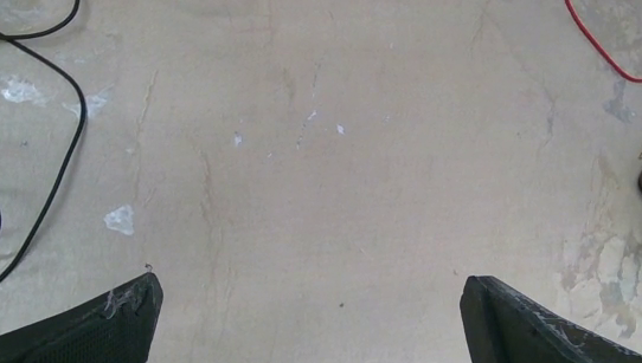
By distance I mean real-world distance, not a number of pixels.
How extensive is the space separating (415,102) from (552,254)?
0.162 meters

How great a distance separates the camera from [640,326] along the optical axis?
0.402 meters

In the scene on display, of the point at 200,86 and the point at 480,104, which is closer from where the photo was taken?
the point at 200,86

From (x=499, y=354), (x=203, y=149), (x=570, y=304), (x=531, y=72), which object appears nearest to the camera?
(x=499, y=354)

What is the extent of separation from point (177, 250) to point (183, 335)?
5.0cm

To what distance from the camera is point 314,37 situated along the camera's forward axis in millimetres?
364

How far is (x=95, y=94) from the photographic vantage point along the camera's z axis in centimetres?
31.0

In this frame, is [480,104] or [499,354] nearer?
[499,354]

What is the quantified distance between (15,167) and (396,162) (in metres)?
0.234

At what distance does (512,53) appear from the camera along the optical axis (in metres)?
0.418

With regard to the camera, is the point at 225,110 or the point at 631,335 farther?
the point at 631,335

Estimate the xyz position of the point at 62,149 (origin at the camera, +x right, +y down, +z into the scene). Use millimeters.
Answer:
(-147, -18, 298)

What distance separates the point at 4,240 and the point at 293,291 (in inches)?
6.39

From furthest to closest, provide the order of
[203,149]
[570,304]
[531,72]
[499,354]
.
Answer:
[531,72]
[570,304]
[203,149]
[499,354]

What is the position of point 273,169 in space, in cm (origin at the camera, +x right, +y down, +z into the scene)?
(-3.1, -0.7, 33.4)

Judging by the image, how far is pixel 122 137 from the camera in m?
0.309

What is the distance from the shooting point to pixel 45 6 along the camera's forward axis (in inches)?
12.27

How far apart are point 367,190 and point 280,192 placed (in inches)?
2.44

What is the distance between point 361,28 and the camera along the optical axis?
1.238ft

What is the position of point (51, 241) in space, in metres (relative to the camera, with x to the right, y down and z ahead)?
(-0.148, 0.033, 0.286)

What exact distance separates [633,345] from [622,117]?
0.653 feet

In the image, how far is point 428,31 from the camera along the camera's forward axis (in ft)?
1.298

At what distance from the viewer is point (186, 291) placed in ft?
0.989
